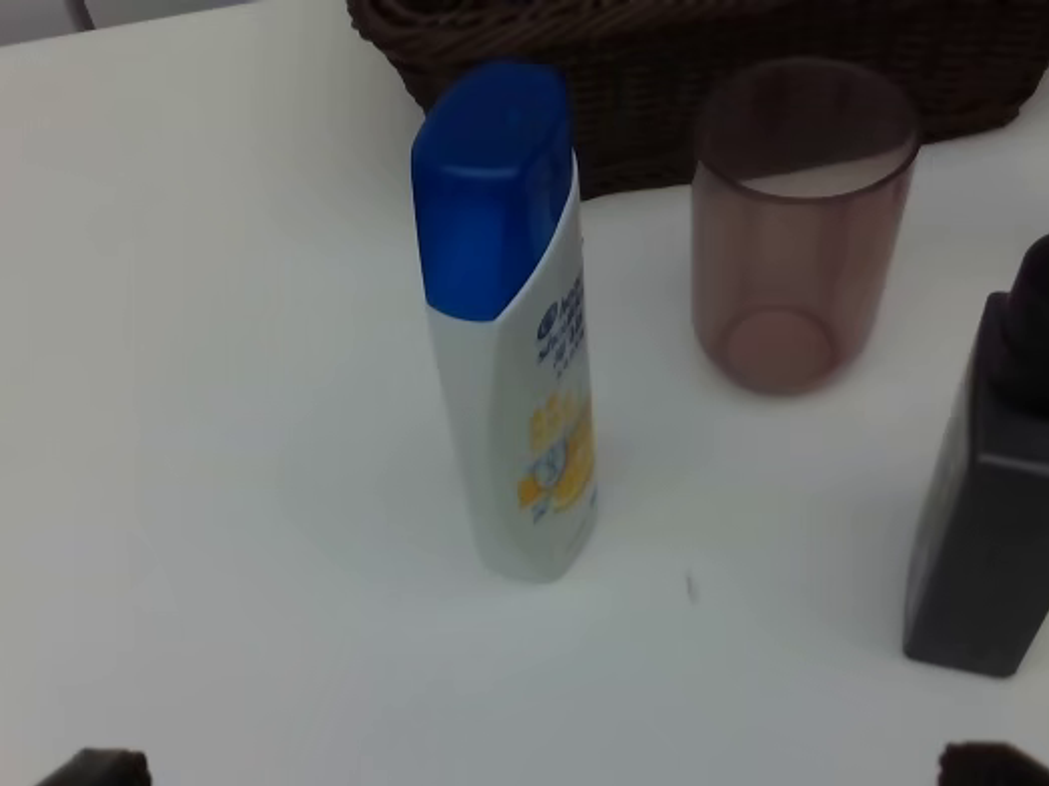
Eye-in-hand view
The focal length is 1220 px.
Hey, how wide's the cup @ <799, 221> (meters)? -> That'd be about 0.068m.
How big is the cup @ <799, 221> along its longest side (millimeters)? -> It measures roughly 116mm.
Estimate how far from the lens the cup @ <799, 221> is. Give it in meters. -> I'd say 0.376m.
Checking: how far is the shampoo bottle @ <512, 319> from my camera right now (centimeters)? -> Somewhere near 31.9cm.
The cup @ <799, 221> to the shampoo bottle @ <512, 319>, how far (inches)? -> Approximately 4.4in.
